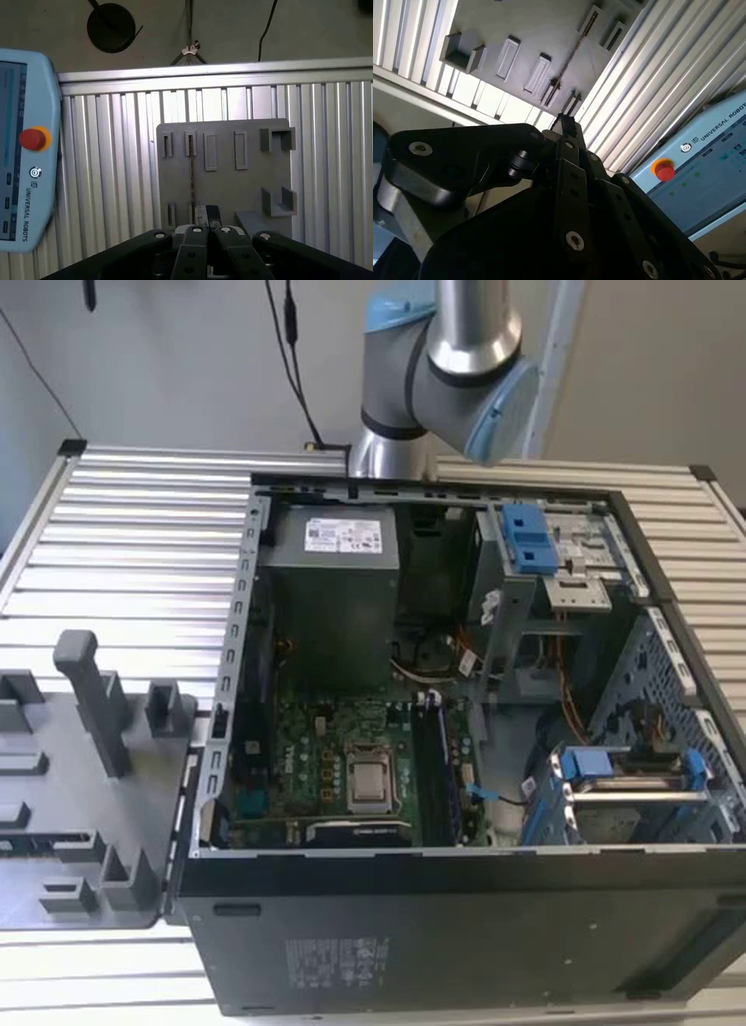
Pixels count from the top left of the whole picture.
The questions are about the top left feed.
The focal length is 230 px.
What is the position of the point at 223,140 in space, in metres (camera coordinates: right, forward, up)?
(0.055, 0.355, 0.003)

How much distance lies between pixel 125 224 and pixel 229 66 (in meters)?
0.299

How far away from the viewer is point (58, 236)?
14.52 inches

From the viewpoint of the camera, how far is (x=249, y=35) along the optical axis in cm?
114.3

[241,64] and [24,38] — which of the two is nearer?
[241,64]

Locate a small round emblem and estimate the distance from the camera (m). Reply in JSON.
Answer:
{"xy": [35, 172], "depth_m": 0.328}

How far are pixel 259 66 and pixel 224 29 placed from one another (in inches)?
35.48

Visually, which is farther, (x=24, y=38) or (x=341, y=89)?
(x=24, y=38)

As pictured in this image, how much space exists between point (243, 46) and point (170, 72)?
924mm

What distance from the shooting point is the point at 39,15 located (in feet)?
3.787

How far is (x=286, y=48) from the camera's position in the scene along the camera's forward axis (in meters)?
1.150

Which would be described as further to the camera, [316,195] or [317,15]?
[317,15]

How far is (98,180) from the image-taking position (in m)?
0.364

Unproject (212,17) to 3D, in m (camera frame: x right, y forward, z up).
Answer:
(0.127, 1.140, 0.620)

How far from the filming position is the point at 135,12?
1.143 m

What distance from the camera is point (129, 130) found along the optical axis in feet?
1.188

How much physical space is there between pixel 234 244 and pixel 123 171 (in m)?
0.286

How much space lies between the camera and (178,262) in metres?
0.089
